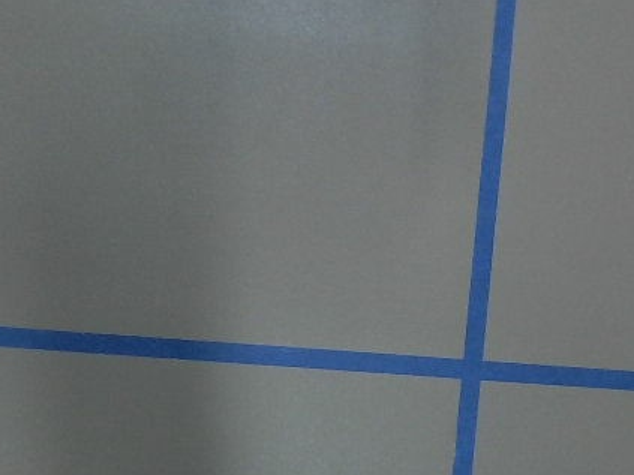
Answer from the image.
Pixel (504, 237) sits 13.8in from the camera.
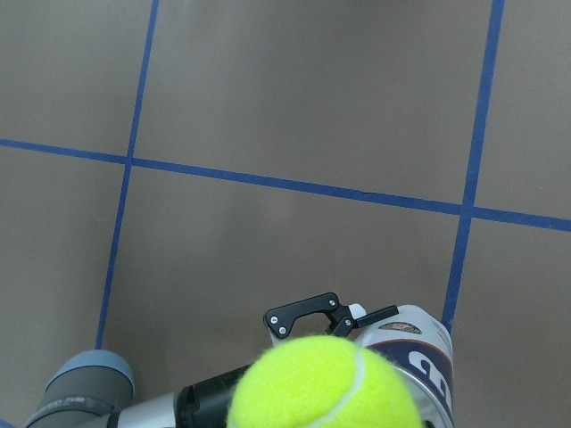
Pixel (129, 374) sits 15.9in from the camera.
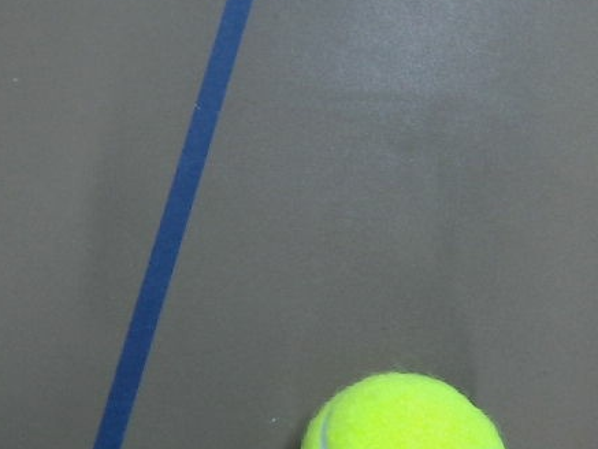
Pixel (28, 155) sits 9.8in from the camera.
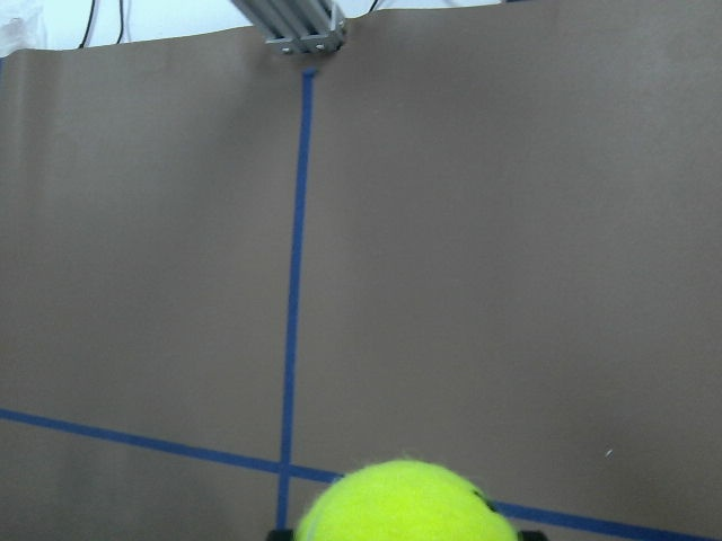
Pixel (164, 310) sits 19.7in from the camera.
